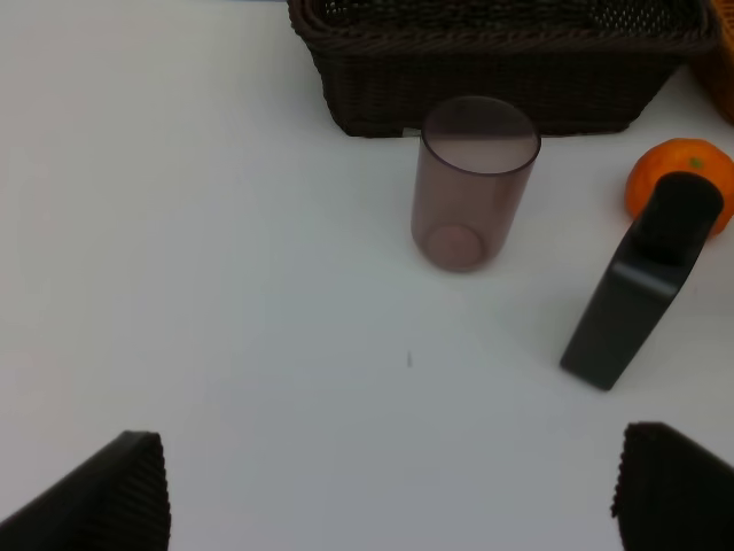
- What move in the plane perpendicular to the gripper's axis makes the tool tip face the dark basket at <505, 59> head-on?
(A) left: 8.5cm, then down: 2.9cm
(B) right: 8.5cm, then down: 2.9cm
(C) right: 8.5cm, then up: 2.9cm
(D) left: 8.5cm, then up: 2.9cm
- (C) right: 8.5cm, then up: 2.9cm
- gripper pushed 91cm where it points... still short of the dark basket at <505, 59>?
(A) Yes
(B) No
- (B) No
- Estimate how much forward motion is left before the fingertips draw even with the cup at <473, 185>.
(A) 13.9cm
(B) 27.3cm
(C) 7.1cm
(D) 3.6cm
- (B) 27.3cm
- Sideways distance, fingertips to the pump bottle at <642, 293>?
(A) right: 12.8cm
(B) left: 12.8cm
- (A) right: 12.8cm
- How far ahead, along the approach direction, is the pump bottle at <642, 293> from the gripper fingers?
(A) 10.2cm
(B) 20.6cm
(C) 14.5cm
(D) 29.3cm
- (B) 20.6cm
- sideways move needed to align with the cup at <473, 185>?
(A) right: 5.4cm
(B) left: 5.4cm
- (A) right: 5.4cm
